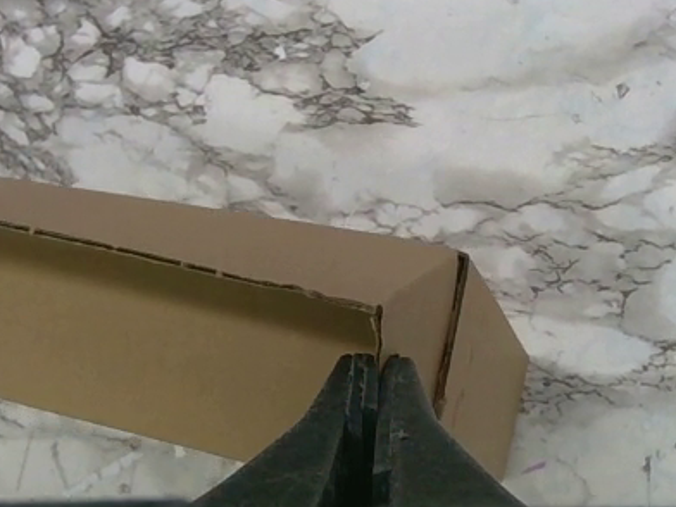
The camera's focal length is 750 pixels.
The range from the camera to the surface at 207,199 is 0.42 meters.
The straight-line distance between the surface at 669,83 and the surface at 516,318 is 0.13 meters.
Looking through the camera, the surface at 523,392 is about 0.34 meters away.
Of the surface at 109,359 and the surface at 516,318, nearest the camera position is the surface at 109,359.
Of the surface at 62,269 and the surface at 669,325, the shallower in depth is the surface at 62,269.
